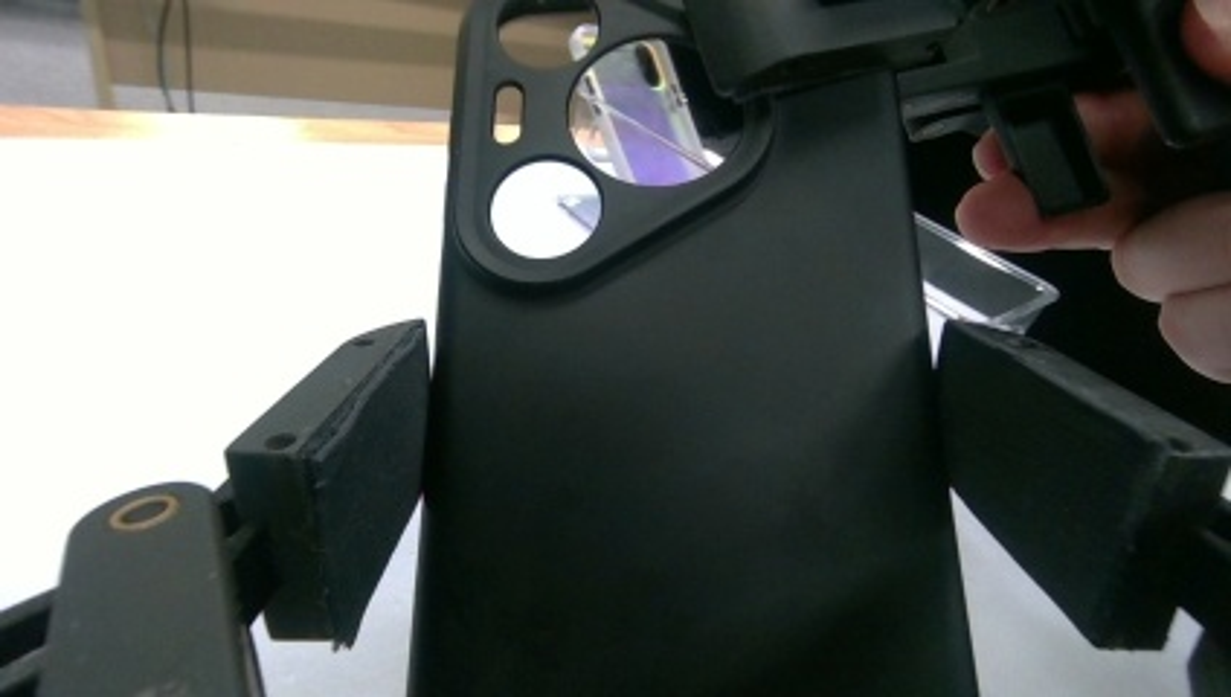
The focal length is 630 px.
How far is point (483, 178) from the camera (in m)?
0.098
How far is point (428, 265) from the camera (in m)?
0.306
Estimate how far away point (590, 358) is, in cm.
8.7
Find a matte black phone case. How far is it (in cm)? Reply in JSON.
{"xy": [686, 544], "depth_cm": 7.8}
